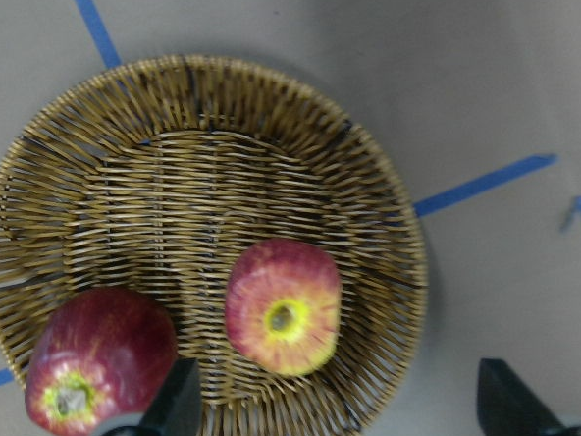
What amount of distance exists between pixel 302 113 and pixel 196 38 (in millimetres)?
80

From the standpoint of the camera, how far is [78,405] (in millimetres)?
218

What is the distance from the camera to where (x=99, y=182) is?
11.05 inches

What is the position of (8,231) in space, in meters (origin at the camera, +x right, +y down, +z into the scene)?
(-0.162, 0.008, 0.265)

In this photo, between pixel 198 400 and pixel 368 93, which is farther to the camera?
pixel 368 93

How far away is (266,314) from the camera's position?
0.225 m

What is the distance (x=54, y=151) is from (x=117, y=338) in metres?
0.112

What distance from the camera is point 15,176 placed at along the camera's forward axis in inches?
10.02

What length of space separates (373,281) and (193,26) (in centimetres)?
18.4

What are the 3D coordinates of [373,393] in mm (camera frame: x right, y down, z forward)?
(50, 106, 275)

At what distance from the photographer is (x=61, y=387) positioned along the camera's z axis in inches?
8.55

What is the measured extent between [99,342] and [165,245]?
7.6 cm

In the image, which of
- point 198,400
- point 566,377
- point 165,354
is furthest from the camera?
point 566,377

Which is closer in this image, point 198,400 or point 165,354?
point 198,400

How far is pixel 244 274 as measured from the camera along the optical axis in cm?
22.7

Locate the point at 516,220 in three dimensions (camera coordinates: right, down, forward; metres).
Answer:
(0.142, 0.002, 0.286)

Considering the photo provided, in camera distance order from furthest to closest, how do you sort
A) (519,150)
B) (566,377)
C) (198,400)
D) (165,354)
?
(566,377) > (519,150) > (165,354) > (198,400)

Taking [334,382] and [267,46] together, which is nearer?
[267,46]

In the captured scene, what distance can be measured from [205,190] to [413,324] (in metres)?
0.145

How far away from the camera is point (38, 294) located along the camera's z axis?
0.277m

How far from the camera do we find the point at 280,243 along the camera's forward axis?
23.9cm

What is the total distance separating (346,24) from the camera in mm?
265

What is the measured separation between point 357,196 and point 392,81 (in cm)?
7.2
